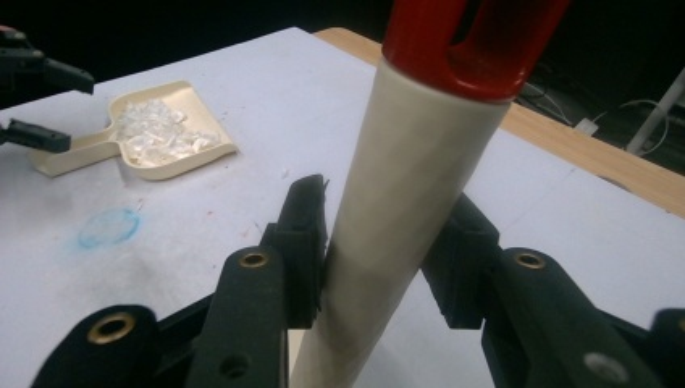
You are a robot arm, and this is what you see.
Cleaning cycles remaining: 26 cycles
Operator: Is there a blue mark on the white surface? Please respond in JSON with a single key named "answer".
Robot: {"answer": "yes"}
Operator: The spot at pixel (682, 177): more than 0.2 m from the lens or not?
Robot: Yes
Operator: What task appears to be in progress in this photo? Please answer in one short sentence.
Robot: A robot appears to be sweeping up or clearing away pale scraps.
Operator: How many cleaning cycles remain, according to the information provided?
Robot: 26 cycles
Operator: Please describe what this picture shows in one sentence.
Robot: A black gripper holds an off-white cylindrical object with a red end above a white table, on which a cream dustpan containing translucent, whitish scraps rests near a faint blue stain.
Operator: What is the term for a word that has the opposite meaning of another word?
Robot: An antonym
